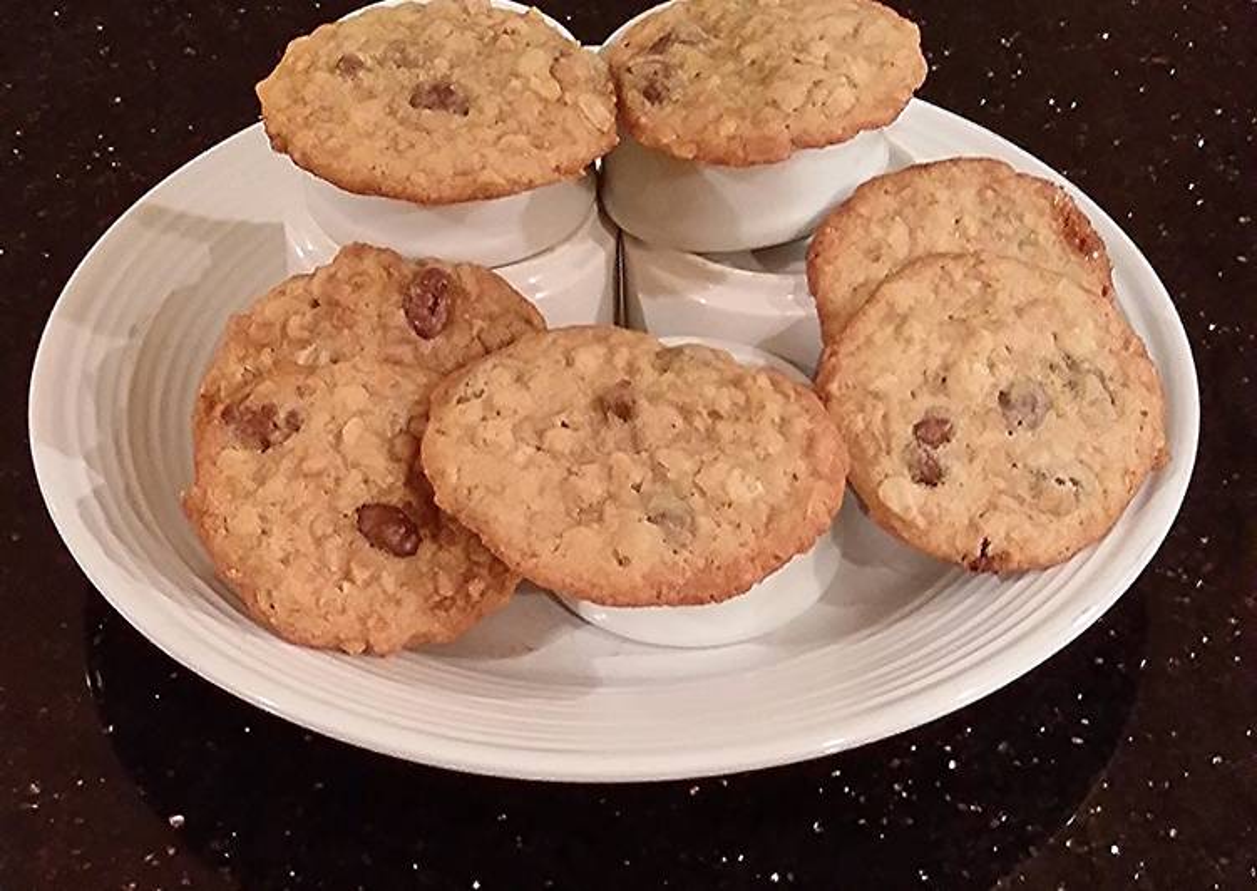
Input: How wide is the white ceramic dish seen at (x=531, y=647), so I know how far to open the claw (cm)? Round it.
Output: 23 centimetres
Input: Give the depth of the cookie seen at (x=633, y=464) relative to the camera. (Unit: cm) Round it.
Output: 49 centimetres
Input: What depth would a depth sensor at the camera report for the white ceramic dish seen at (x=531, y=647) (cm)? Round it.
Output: 52 centimetres
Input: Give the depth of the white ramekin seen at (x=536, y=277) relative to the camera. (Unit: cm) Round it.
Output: 55 centimetres
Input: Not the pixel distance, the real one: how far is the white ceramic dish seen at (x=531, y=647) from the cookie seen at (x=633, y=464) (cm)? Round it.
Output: 6 centimetres
